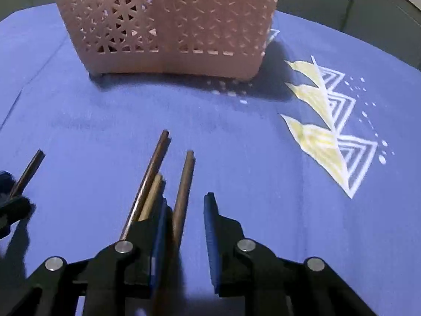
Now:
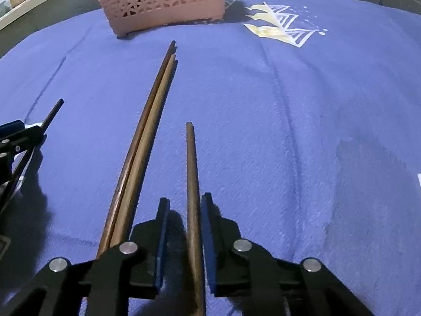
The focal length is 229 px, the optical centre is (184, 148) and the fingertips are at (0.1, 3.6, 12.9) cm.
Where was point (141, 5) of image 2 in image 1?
[127, 40]
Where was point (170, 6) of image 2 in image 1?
[174, 50]
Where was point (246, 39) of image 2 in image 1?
[283, 151]
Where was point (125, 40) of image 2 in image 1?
[98, 87]
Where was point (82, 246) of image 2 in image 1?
out of view
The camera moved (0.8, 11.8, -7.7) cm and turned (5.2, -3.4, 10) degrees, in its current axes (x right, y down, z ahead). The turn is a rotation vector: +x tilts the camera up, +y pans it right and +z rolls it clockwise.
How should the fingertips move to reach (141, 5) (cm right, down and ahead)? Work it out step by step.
In image 1: (127, 40)
Lens distortion: too large to triangulate
Depth ≈ 24.0 cm
Right of the camera ≈ -5.3 cm
Down from the camera ≈ -17.6 cm
Offset = (right, down, depth) - fingertips = (-5.3, -17.6, 24.0) - (0.1, 3.6, 12.9) = (-5.4, -21.2, 11.1) cm
Would the fingertips close on that exact spot? no
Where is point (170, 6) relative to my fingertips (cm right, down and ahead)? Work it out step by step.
In image 1: (174, 50)
Lens distortion: too large to triangulate
Depth ≈ 24.1 cm
Right of the camera ≈ -1.7 cm
Down from the camera ≈ -17.3 cm
Offset = (right, down, depth) - fingertips = (-1.7, -17.3, 24.1) - (0.1, 3.6, 12.9) = (-1.8, -20.9, 11.2) cm
Would the fingertips close on that exact spot? no
